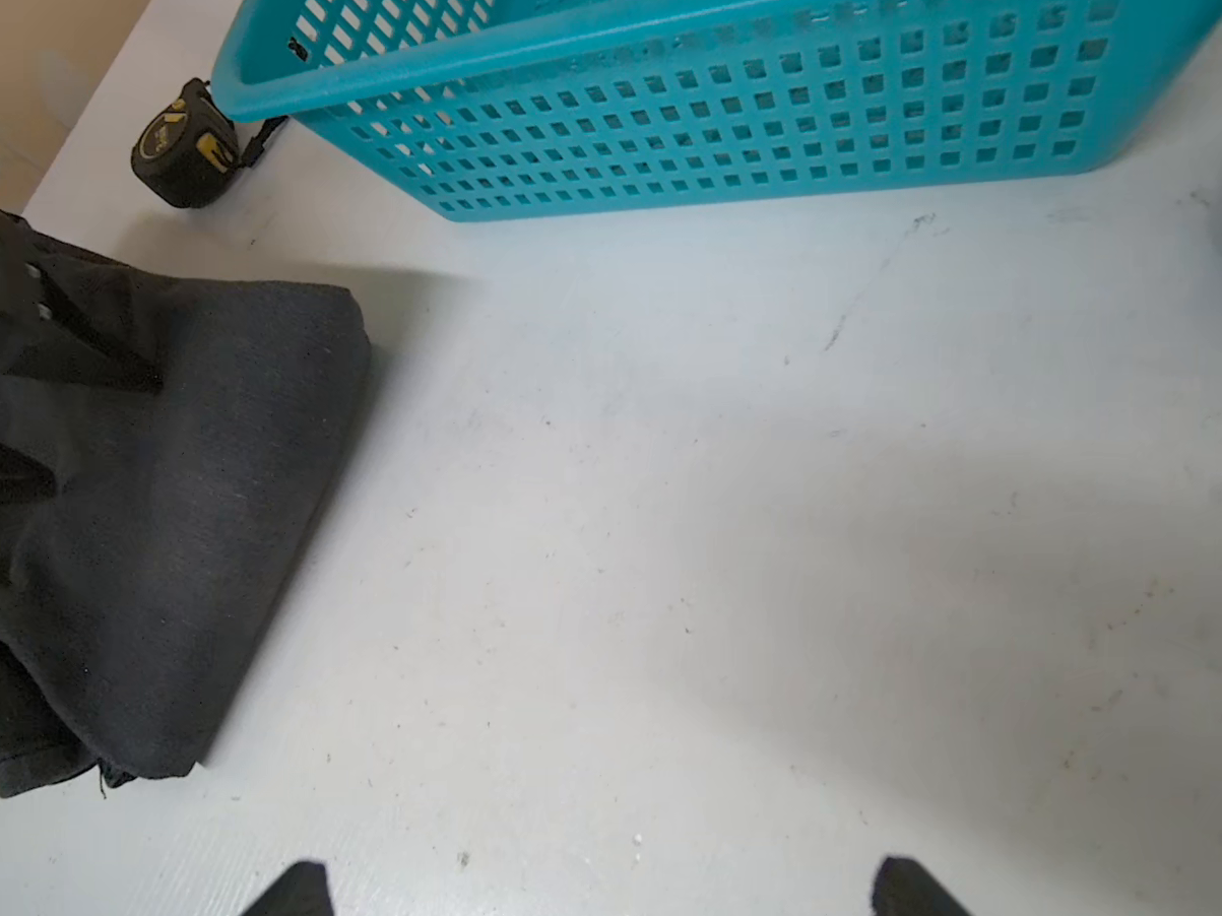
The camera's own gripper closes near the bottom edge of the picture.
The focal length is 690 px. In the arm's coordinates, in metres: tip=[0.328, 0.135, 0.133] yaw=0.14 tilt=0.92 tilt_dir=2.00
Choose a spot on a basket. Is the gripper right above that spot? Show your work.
Basket: pixel (538, 65)
Where the gripper would land: (730, 862)
Error right in the picture: about -0.026 m
Error up in the picture: about 0.211 m
Picture right, in the arm's axes = (cos(yaw), sin(yaw)) = (cos(0.14), sin(0.14)) = (0.990, 0.140)
Picture up, in the arm's axes = (-sin(yaw), cos(yaw)) = (-0.140, 0.990)
Move = error right * picture right + error up * picture up = -0.026 * (0.990, 0.140) + 0.211 * (-0.140, 0.990) = (-0.055, 0.205) m
Target = tip + move = (0.328, 0.135) + (-0.055, 0.205) = (0.273, 0.340) m
Length of the move = sqrt((-0.055)^2 + 0.205^2) = 0.212 m
Lined up (within 0.02 m)? 0.212 >= 0.02, so no
